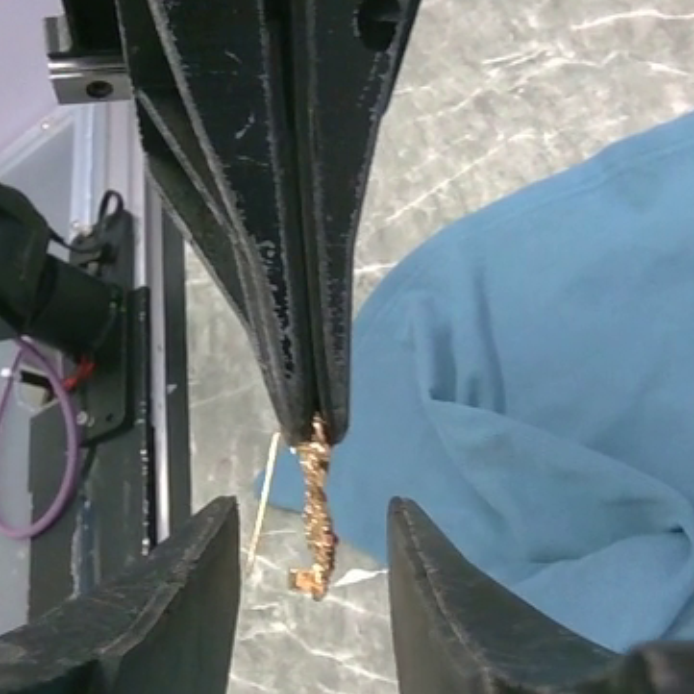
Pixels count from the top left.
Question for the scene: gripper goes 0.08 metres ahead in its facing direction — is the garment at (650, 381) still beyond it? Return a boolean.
True
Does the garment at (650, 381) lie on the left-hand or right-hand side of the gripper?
Right
